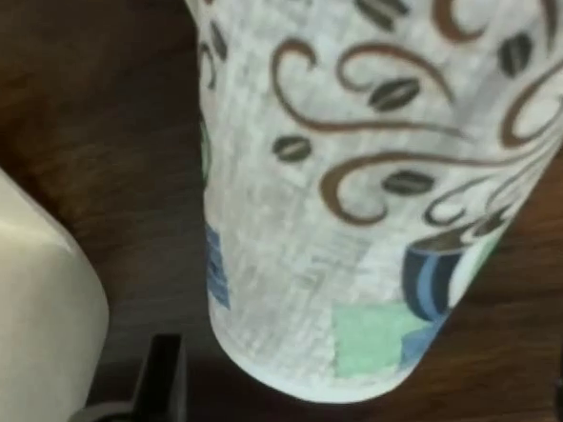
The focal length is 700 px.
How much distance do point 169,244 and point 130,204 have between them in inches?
0.69

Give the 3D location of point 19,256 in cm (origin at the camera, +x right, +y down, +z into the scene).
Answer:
(-7.3, 1.3, 19.0)

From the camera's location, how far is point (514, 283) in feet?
0.735

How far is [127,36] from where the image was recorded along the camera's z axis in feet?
0.600

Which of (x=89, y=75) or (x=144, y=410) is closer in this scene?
(x=144, y=410)

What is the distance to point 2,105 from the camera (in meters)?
0.192

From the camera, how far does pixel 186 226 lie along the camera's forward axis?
213 mm

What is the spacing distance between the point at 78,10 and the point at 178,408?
0.106m

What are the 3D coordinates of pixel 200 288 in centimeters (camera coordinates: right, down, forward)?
(-2.6, 2.5, 22.4)

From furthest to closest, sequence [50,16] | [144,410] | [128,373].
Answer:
[128,373] → [50,16] → [144,410]

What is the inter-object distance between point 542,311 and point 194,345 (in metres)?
0.116

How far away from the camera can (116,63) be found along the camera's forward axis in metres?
0.186

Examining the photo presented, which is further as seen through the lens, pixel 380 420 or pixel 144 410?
pixel 380 420

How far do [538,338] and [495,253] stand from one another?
0.040m

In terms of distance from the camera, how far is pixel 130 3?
179mm

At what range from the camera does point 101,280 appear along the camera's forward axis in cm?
22.3

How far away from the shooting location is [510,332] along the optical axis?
0.769 ft

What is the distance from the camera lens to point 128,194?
0.678 ft

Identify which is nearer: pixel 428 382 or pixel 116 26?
pixel 116 26

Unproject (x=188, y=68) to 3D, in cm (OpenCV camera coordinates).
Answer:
(-2.5, -3.8, 18.7)

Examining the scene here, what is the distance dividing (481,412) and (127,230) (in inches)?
5.69

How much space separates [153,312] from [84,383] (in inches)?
1.47

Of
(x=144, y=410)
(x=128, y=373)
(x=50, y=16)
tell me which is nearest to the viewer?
(x=144, y=410)
